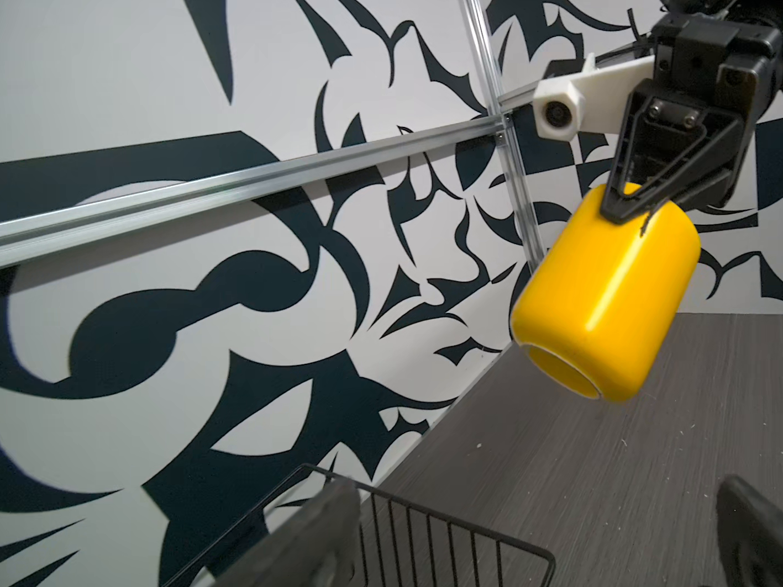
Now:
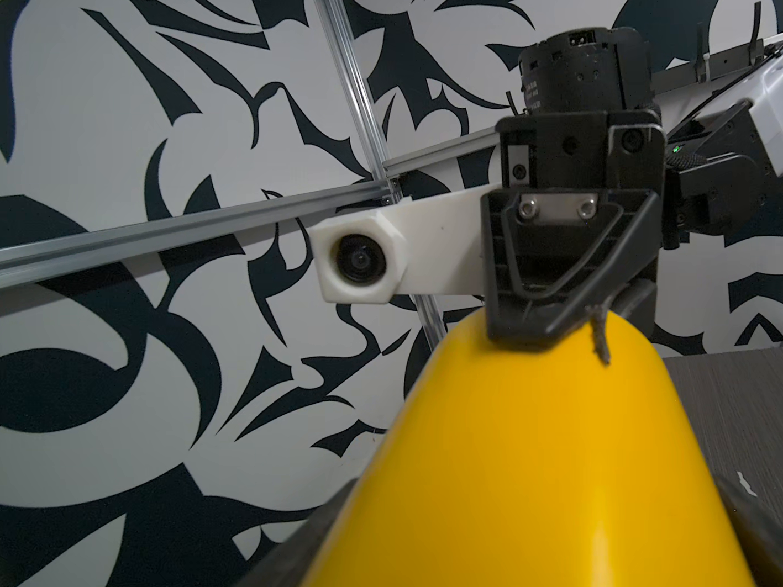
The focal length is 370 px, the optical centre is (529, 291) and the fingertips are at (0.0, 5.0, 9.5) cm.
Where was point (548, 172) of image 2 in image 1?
[679, 78]
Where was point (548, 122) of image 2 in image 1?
[683, 41]
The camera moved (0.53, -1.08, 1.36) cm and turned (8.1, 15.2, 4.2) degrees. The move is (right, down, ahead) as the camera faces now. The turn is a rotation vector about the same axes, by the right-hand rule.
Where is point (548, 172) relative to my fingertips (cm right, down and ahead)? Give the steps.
Match in image 1: (679, 78)
Lens distortion: small, but non-square pixels can throw off triangulation
Depth by eye ≈ 15.1 cm
Right of the camera ≈ 0.7 cm
Down from the camera ≈ -4.6 cm
From the fingertips = (right, down, depth) − fingertips = (0.7, -4.6, 15.1) − (0.0, 5.0, 9.5) = (0.7, -9.6, 5.6) cm
Between the fingers? no
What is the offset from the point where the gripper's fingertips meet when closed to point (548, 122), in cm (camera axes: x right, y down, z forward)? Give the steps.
Match in image 1: (683, 41)
Lens distortion: small, but non-square pixels can throw off triangulation
Depth by eye ≈ 14.8 cm
Right of the camera ≈ 0.7 cm
Down from the camera ≈ -6.3 cm
From the fingertips = (right, down, depth) − fingertips = (0.7, -6.3, 14.8) − (0.0, 5.0, 9.5) = (0.7, -11.3, 5.3) cm
Between the fingers? no
